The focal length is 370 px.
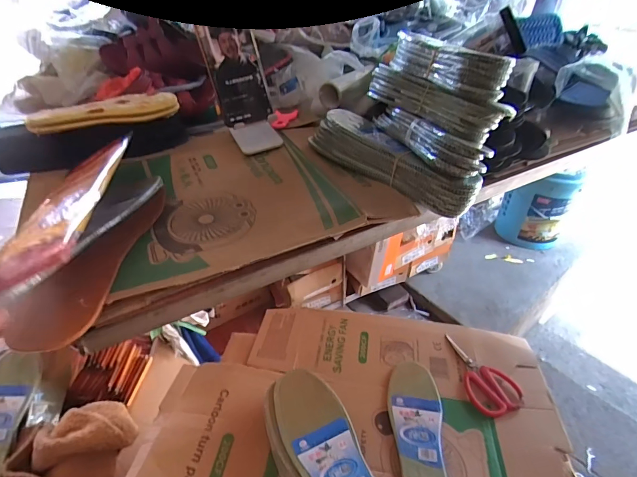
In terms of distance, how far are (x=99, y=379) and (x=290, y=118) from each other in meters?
0.624

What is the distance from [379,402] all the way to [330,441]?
120mm

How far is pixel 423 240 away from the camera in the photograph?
3.769ft

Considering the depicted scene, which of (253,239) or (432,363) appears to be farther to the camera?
(432,363)

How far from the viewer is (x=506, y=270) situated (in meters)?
1.497

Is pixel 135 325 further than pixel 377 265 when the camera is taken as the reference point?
No

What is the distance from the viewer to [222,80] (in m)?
0.524

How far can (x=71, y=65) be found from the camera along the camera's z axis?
618mm

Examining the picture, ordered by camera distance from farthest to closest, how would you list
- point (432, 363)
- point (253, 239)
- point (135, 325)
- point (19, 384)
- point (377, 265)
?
point (377, 265) > point (19, 384) > point (432, 363) > point (253, 239) > point (135, 325)

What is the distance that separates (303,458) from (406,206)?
32.2 centimetres

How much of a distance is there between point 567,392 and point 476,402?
79.6 cm

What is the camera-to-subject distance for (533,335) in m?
1.483

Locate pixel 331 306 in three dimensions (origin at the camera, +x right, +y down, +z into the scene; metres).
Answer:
(0.041, 0.218, 1.204)

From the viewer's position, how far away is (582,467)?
95.5 centimetres

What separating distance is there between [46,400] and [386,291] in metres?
1.027

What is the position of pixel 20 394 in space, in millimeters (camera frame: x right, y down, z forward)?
(-517, 270, 650)

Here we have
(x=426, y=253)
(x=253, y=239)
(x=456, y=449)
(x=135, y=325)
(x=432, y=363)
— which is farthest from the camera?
(x=426, y=253)

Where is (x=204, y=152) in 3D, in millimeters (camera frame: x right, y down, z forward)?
(-174, -132, 573)

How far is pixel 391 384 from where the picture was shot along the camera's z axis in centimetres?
56.7

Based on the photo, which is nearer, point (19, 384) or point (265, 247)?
point (265, 247)

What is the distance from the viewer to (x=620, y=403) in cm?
128.8

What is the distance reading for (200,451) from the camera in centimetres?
47.8

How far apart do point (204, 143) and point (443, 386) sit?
0.529 m
